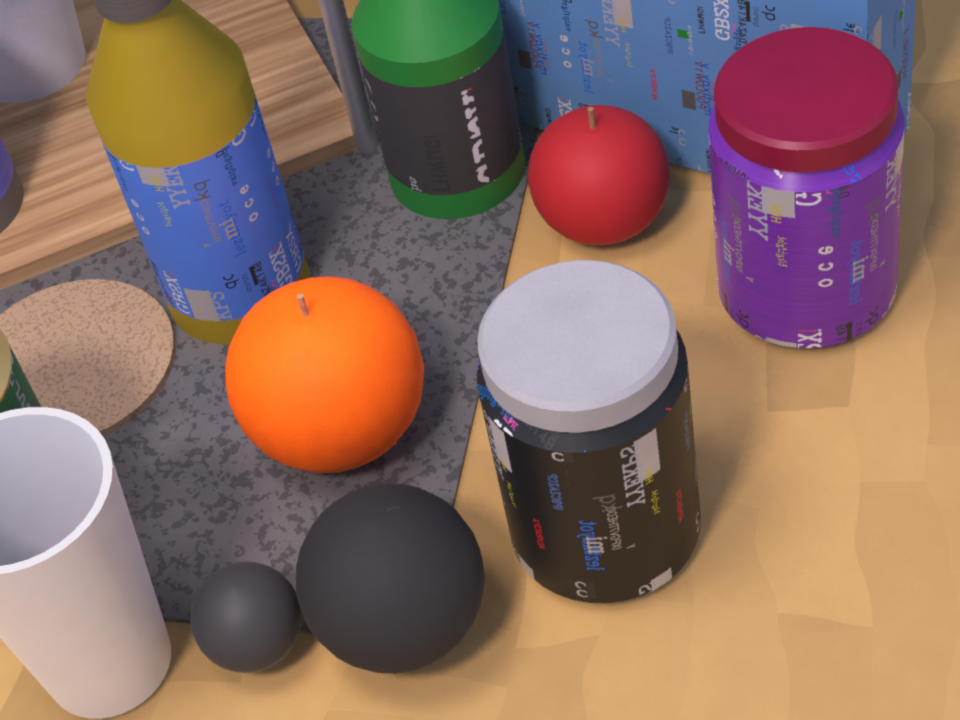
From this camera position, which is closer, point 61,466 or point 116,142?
point 61,466

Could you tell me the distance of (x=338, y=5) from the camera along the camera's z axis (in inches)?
30.76

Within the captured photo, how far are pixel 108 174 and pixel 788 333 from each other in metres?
0.325

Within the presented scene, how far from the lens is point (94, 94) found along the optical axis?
69.7cm

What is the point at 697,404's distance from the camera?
0.728 meters

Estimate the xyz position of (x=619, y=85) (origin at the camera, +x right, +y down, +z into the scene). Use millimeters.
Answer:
(60, -118, 791)

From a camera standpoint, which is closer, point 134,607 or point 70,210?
point 134,607

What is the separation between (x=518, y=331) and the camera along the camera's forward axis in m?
0.610

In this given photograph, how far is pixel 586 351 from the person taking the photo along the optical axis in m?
0.600

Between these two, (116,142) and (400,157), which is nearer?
(116,142)

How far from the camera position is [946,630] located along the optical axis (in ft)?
2.127

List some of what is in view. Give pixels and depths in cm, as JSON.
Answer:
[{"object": "ball", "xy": [245, 617], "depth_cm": 64.6}]

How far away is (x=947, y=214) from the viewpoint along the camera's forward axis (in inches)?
30.50

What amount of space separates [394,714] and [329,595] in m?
0.061

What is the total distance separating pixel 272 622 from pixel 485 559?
3.53 inches

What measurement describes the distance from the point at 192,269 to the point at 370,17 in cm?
12.5

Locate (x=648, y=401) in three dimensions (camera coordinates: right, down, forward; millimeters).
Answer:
(55, 13, 597)

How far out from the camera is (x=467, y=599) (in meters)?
0.633
